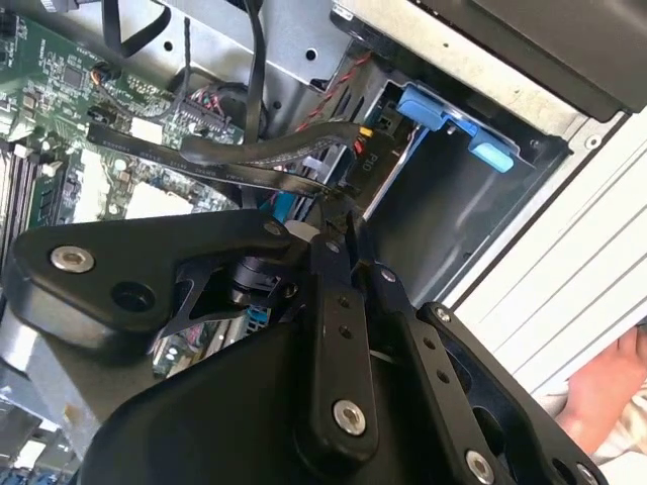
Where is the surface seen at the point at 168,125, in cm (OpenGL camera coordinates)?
(-11.0, 8.3, -28.3)

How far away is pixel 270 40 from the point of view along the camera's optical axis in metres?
0.184

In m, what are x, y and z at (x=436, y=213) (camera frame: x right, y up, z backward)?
(0.062, 0.015, -0.218)

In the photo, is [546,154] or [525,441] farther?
[546,154]

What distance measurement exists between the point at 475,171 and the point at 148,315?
0.178 metres

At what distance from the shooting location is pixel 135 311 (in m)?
0.069

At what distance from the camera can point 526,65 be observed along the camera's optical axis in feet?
0.403

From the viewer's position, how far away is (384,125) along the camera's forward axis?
0.494ft

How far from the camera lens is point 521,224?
15.3cm

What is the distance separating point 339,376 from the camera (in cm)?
7.1

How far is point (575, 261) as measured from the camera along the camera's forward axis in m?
0.358

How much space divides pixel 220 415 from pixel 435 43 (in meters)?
0.116

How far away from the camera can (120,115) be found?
11.02 inches

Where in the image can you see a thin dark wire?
(255, 86)

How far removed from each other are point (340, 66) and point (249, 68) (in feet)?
0.362

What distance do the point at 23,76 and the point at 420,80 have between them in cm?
27.5

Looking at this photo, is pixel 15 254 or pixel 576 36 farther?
pixel 576 36
